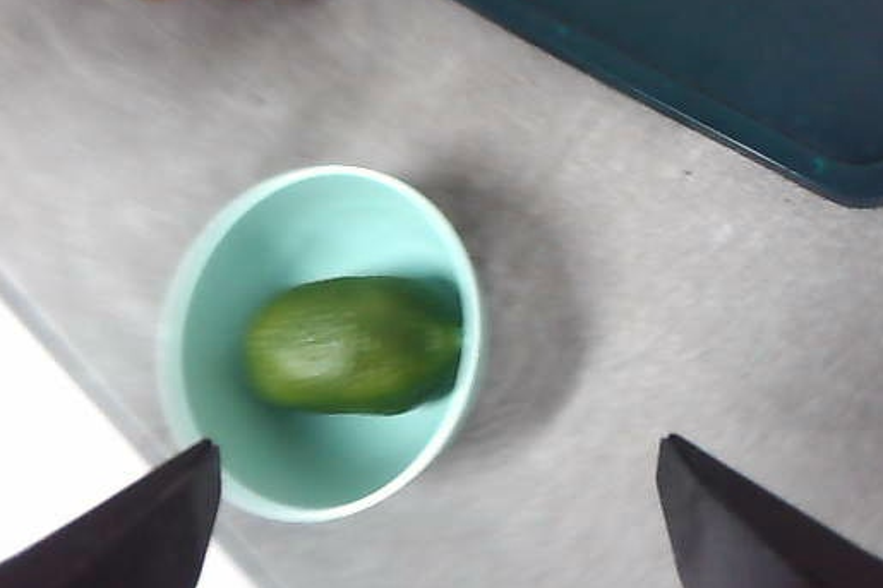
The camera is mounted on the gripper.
Q1. hmm, the dark tray at 786,9... left of my hand or right?
A1. right

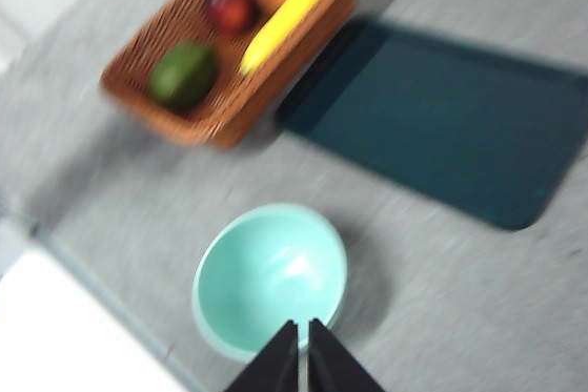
Q2. hmm, the avocado at 183,76... left of my hand or right?
A2. left

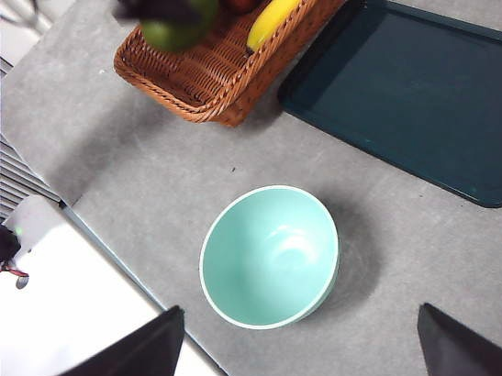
Q3. hmm, the teal bowl at 270,249... left of my hand or right?
A3. left

